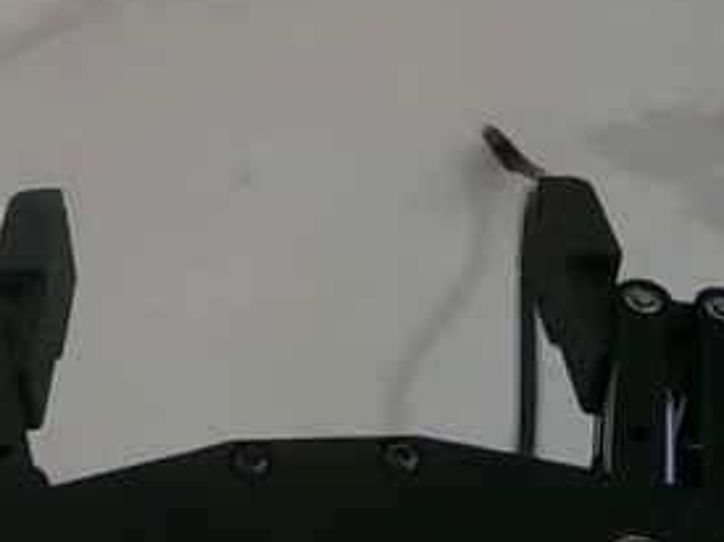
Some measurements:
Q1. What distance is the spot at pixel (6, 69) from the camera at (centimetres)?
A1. About 53.4 centimetres.

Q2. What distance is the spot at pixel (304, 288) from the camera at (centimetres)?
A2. About 39.2 centimetres.

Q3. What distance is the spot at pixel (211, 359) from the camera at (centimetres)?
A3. About 37.3 centimetres.

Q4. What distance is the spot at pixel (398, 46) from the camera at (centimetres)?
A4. About 50.6 centimetres.

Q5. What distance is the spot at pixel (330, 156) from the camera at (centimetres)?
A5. About 44.9 centimetres.

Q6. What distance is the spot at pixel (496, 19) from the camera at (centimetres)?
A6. About 50.9 centimetres.

